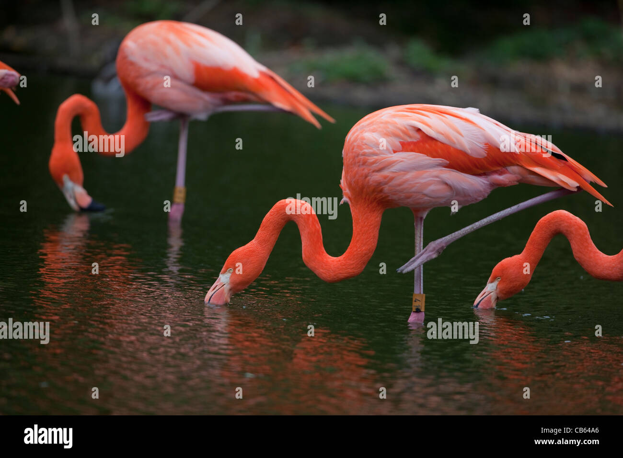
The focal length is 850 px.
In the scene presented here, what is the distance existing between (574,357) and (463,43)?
18.7 meters

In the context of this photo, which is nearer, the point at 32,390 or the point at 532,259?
the point at 32,390

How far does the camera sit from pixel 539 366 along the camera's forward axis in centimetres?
516

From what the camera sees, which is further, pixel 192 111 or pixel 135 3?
pixel 135 3

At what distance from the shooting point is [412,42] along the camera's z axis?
69.9 feet

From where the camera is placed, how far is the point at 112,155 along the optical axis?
29.3 feet

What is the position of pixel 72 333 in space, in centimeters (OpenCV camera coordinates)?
(-145, 64, 516)

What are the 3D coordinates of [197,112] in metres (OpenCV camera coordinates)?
(-1.17, -1.20, 8.73)

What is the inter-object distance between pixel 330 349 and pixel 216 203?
16.2 ft

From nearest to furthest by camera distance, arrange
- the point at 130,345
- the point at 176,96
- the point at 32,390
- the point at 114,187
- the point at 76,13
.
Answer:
the point at 32,390
the point at 130,345
the point at 176,96
the point at 114,187
the point at 76,13

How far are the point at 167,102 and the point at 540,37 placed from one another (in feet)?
48.1

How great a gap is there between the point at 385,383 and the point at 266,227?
66.4 inches

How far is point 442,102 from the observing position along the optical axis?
1820 centimetres

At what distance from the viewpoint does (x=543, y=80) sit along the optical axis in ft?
65.0

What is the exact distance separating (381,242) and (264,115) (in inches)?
371

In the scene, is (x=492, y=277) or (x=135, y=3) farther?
(x=135, y=3)

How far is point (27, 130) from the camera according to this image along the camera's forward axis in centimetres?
1284

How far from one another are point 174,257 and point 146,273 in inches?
24.8

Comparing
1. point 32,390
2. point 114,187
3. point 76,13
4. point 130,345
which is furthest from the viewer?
point 76,13

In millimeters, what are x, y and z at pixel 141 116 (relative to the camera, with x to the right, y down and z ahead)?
(-1763, -1168, 8805)

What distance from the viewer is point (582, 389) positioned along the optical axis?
4.78 meters

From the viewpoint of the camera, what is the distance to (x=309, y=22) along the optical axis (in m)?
22.9

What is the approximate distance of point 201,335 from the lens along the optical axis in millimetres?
5332
